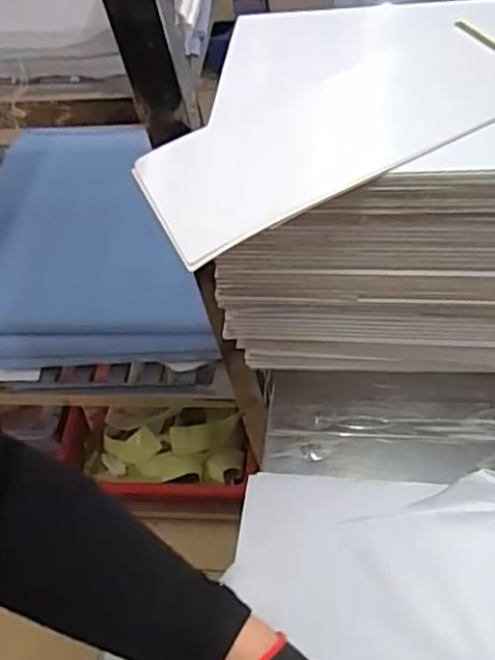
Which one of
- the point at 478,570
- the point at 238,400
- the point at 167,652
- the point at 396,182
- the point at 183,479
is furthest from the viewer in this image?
the point at 183,479

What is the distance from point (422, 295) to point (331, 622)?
0.258 metres

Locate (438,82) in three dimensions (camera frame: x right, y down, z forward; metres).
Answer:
(0.146, -0.183, 0.492)

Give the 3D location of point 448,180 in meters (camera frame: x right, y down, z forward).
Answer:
(0.126, -0.090, 0.396)

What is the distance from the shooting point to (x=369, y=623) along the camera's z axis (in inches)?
17.92

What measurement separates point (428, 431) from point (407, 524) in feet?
0.305

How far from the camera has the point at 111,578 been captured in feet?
1.206

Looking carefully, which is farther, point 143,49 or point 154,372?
point 154,372

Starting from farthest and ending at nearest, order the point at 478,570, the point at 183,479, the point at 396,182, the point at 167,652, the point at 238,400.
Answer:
the point at 183,479, the point at 238,400, the point at 478,570, the point at 396,182, the point at 167,652

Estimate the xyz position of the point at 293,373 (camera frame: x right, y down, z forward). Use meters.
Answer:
(0.046, 0.044, 0.605)

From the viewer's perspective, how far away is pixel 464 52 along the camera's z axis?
1.579ft

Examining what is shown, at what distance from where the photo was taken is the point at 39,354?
0.913 metres

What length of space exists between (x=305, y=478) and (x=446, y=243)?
22.6 centimetres

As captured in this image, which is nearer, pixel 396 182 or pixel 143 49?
pixel 396 182

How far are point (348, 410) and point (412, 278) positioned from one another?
0.501 ft

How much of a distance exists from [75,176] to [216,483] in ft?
1.771

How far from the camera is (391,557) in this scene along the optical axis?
476 mm

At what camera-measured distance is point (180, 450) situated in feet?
3.790

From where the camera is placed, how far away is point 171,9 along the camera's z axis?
504 millimetres

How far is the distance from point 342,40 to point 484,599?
0.436 m

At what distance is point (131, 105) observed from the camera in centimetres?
52.9

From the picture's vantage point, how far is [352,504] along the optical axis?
19.86 inches

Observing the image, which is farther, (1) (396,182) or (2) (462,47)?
(2) (462,47)
